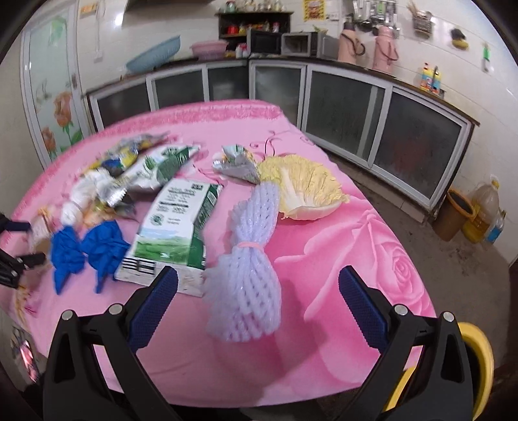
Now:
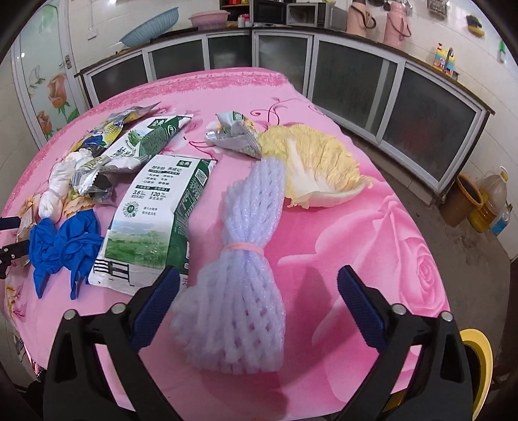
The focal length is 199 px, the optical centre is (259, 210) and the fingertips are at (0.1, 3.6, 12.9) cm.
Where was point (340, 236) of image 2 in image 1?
[325, 242]
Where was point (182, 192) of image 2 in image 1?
[198, 208]
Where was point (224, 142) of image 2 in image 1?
[229, 170]
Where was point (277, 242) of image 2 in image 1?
[273, 246]
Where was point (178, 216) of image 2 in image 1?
[196, 226]
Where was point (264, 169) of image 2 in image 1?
[263, 190]
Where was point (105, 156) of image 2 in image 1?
[127, 177]
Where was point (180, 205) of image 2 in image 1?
[197, 218]
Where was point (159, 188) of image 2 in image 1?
[179, 205]
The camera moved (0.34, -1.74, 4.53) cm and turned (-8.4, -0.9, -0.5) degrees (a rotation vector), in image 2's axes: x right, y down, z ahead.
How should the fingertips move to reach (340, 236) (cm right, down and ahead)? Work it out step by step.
Same point in image 1: (325, 242)
Lens distortion: small
With the camera's turn undone = (325, 242) rotated by (8.4, 0.9, 0.5) degrees = (327, 213)
Disparity in y = 213 - 236 = -23 px
Pixels from centre = 213 - 210 = 3 px
Depth = (focal length · move down - pixels from centre · move ahead) / disparity = (199 · (-1.74) - 3 · 4.53) / (-23) = (-346.26 - 13.59) / (-23) = -359.85 / (-23) = 15.6 cm
Right of the camera ≈ 6.9 cm
Down from the camera ≈ 2.2 cm
From the fingertips = (right, down, depth) - fingertips = (6.9, 2.2, 15.6) - (0.1, 3.6, 12.9) = (6.8, -1.4, 2.7) cm
Between the fingers? no
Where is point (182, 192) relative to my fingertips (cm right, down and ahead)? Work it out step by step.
Same point in image 1: (198, 208)
Lens distortion: too large to triangulate
Depth ≈ 15.7 cm
Right of the camera ≈ -6.4 cm
Down from the camera ≈ -1.5 cm
From the fingertips = (right, down, depth) - fingertips = (-6.4, -1.5, 15.7) - (0.1, 3.6, 12.9) = (-6.5, -5.1, 2.8) cm
Between the fingers? no
